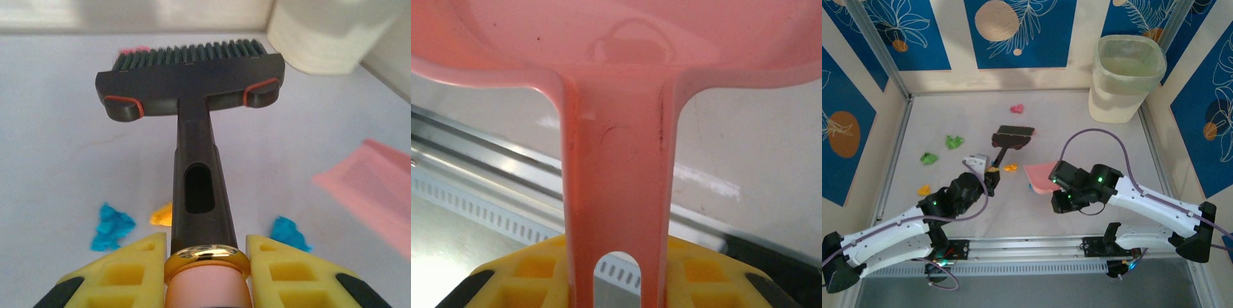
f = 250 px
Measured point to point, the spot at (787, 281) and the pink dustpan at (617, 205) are 10.3 inches apart.
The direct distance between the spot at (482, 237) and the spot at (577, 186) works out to 13.2 inches.
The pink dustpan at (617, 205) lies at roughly 2.5 inches from the camera.
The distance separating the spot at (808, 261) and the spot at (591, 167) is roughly 10.8 inches.
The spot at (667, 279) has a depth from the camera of 2.6 inches.
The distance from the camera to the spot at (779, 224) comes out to 8.9 inches.
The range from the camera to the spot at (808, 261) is 9.3 inches.
